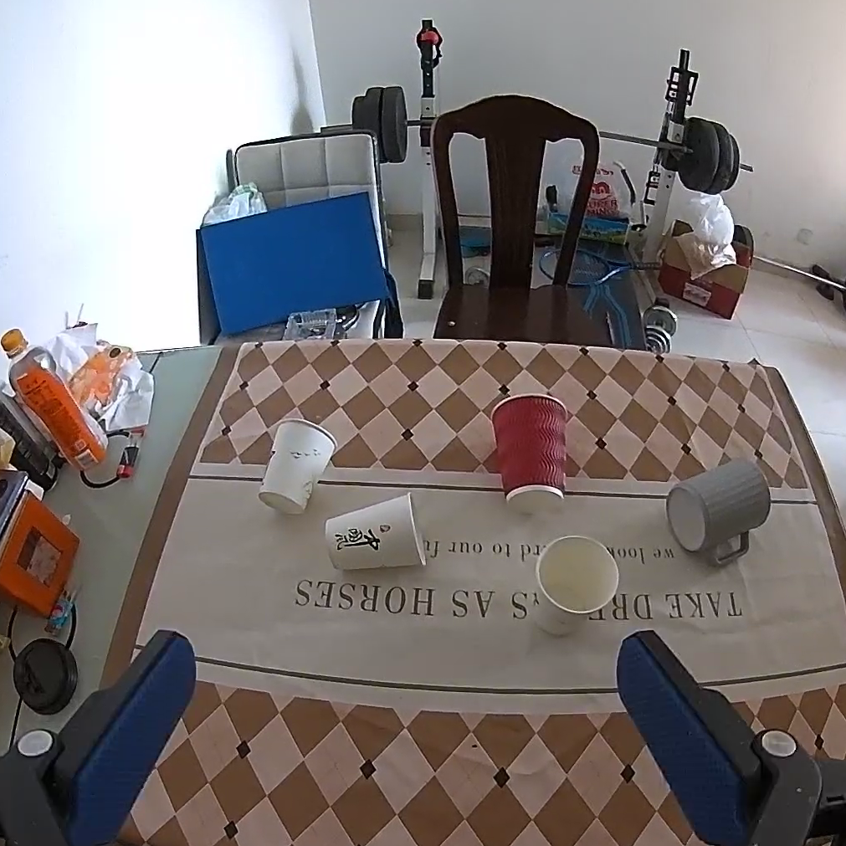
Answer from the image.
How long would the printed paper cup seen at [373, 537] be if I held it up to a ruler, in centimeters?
~9.3cm
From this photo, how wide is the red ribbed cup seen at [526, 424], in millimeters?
~75mm
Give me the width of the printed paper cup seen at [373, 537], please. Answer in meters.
~0.061m
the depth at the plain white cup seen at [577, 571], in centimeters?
~46.3cm
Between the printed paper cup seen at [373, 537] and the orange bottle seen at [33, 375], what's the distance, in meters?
~0.463m
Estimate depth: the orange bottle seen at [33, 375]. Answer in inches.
~19.8in
